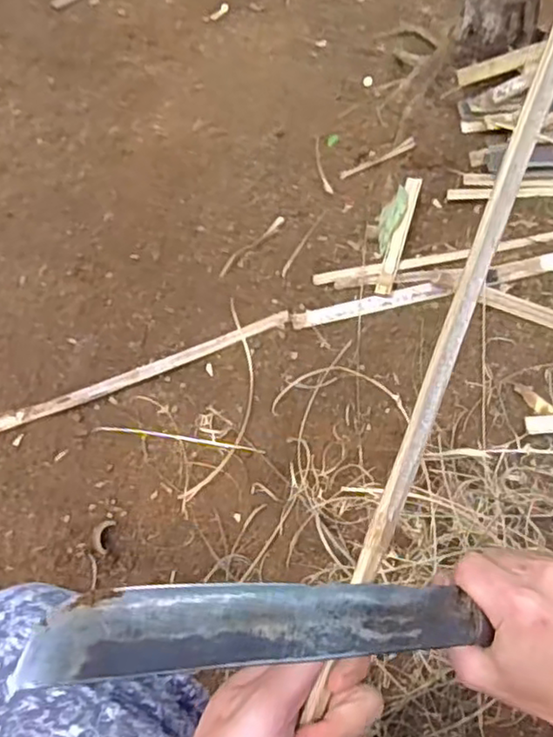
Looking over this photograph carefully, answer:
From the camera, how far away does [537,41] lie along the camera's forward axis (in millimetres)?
1178

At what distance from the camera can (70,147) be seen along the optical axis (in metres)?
1.48

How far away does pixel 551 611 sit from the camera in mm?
298

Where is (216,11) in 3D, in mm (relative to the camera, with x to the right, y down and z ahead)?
(-111, -788, 1697)

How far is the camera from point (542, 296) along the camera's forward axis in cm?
101.3

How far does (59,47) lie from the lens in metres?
1.69

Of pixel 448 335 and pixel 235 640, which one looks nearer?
pixel 235 640

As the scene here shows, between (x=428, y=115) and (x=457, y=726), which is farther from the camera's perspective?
(x=428, y=115)

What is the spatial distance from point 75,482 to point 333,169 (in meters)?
0.71

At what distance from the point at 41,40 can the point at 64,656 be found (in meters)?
1.71

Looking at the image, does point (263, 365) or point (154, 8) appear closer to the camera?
point (263, 365)

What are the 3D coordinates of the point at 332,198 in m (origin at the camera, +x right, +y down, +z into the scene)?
(0.110, -0.292, 1.224)

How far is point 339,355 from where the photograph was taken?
1039mm

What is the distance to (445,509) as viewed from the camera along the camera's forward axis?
0.87 m

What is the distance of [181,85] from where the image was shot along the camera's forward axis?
1523 mm

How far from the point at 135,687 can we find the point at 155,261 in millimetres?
869

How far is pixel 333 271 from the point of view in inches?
44.57

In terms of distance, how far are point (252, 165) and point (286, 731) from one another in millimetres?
1165

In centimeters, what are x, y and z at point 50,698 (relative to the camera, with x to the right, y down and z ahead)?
(-14.6, 21.7, 42.6)

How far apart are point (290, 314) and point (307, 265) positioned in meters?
0.10

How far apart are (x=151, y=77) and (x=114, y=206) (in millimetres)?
382

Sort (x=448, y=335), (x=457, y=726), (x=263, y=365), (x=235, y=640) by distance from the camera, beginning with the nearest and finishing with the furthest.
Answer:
(x=235, y=640), (x=448, y=335), (x=457, y=726), (x=263, y=365)

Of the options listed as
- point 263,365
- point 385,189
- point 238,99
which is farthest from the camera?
point 238,99
